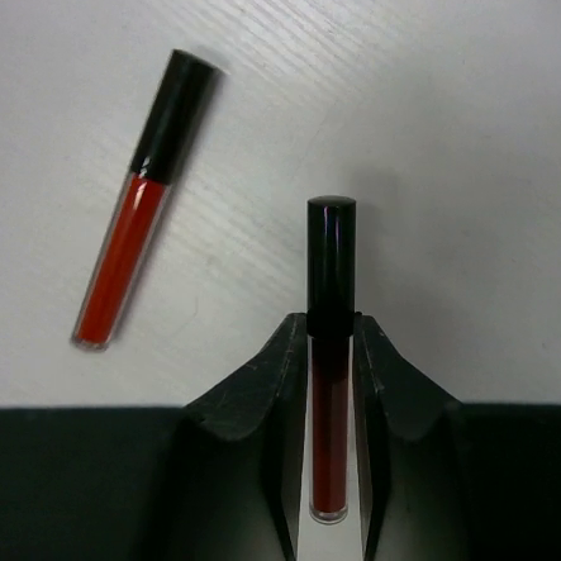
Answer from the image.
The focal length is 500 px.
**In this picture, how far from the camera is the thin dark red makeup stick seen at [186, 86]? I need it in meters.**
~0.142 meters

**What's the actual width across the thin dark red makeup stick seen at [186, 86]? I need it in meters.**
~0.013 meters

